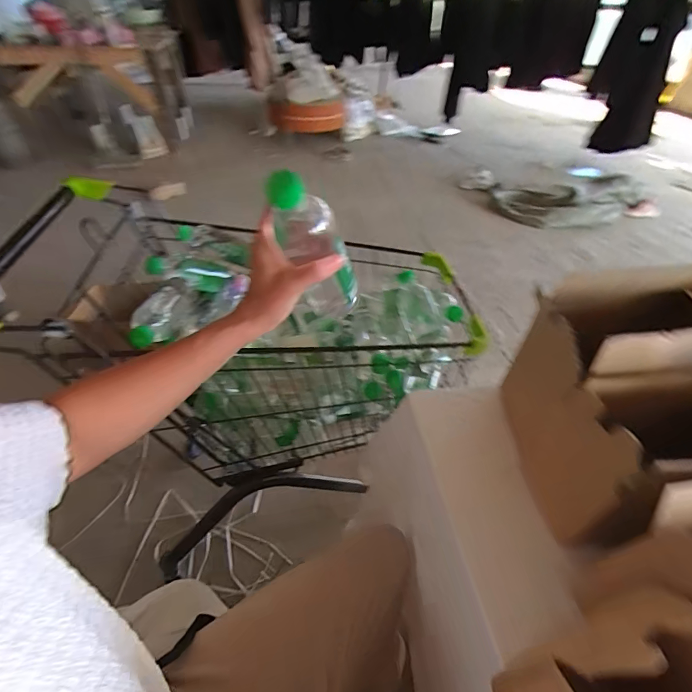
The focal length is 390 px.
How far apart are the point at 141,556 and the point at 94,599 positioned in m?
1.00

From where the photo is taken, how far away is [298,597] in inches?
23.63

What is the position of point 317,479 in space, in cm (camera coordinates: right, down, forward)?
(-6.4, 29.8, 87.9)

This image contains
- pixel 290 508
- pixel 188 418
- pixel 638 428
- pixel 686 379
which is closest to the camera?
pixel 686 379

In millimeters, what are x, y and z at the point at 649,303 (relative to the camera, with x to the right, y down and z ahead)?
(369, -52, 478)

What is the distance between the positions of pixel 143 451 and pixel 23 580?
50.26 inches

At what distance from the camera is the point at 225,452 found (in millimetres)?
758

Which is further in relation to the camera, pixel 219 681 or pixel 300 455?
pixel 300 455

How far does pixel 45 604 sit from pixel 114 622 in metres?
0.06

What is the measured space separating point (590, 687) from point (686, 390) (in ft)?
0.92

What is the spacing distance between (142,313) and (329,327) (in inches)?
13.62

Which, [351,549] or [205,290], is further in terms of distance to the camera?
[205,290]

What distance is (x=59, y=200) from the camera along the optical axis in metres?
0.70

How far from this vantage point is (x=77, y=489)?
1244 millimetres

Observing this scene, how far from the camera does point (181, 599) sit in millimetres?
628

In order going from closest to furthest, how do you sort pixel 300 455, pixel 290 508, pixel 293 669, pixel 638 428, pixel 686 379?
pixel 686 379 → pixel 638 428 → pixel 293 669 → pixel 300 455 → pixel 290 508

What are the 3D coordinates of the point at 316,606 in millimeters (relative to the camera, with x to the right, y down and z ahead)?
(-45, 394, 594)

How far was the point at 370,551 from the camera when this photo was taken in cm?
62.8

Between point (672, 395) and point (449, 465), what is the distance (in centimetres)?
32.6

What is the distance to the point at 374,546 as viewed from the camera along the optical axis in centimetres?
63.1

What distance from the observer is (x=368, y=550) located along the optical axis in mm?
629

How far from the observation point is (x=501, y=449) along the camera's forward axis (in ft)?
2.02

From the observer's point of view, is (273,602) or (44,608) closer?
(44,608)
